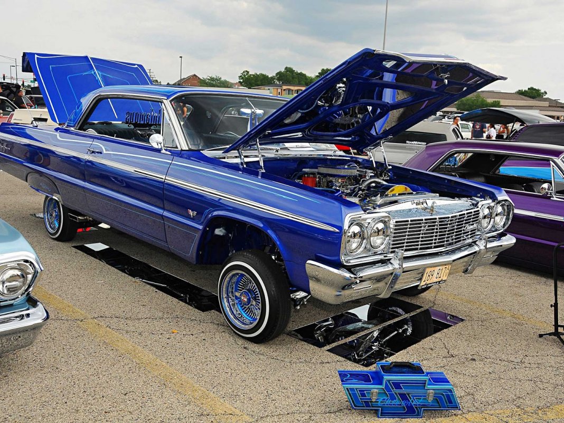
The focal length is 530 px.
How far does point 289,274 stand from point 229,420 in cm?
98

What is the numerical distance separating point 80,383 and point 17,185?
749 centimetres

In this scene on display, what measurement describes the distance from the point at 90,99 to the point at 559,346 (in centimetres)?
474

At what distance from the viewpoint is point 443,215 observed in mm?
3604

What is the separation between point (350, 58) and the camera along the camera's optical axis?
3272 millimetres

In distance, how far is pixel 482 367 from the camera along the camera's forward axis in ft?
11.5

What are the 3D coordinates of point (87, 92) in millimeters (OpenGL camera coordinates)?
(-3461, 2128, -9429)

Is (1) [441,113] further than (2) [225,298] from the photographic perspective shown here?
Yes

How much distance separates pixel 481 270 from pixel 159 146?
3.79 m

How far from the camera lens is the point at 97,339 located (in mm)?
3536

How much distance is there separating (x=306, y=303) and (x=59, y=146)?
2.97 m

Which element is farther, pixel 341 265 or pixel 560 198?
pixel 560 198

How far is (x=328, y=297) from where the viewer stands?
3.18 metres

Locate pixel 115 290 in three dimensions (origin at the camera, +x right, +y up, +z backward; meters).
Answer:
(-1.41, -0.67, -4.47)

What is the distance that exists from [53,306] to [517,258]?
4638mm

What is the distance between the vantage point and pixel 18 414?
2.66m

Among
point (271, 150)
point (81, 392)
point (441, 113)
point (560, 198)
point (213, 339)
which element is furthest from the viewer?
point (441, 113)

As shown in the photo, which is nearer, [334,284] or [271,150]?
[334,284]

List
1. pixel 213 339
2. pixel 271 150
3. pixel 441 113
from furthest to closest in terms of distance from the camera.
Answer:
pixel 441 113 > pixel 271 150 > pixel 213 339

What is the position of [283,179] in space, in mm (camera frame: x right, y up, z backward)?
(12, 221, -3641)

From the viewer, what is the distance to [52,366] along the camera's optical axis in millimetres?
3165

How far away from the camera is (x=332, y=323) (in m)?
4.13

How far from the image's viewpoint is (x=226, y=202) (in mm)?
3657
